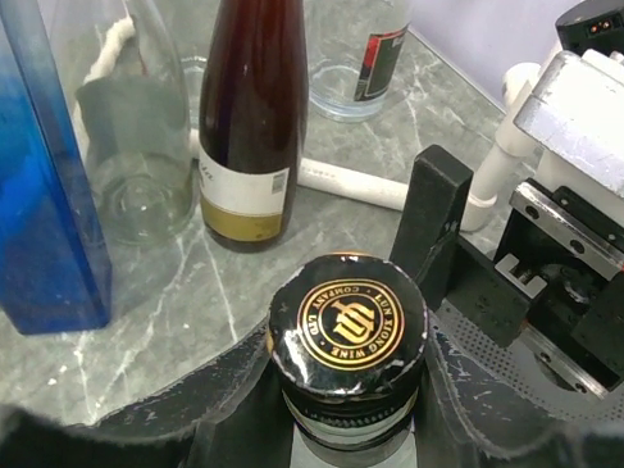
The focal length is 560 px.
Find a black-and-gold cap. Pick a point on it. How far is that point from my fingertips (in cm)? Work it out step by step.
Where the fingertips would meet: at (360, 317), depth ≈ 14.9 cm
Black-and-gold cap: at (349, 316), depth ≈ 10.6 cm
Ahead = object depth − fingertip depth = 10.6 − 14.9 = -4.3 cm
Right of the fingertips ≈ 0.0 cm
Down from the fingertips ≈ -0.5 cm
Straight-line distance = √(ahead² + right² + down²) = √((-4.3)² + 0.0² + (-0.5)²) = 4.3 cm
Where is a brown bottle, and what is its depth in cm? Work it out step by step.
Pixel: (254, 98)
Edge pixels: (201, 96), (306, 96)
Apparent size = 306 − 201 = 105 px
Actual size ≈ 6.7 cm
Distance = focal length × actual size / apparent size = 560 × 6.7 / 105 = 35.7 cm
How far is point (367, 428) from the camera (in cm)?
11.1
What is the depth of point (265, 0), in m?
0.297
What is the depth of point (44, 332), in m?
0.387
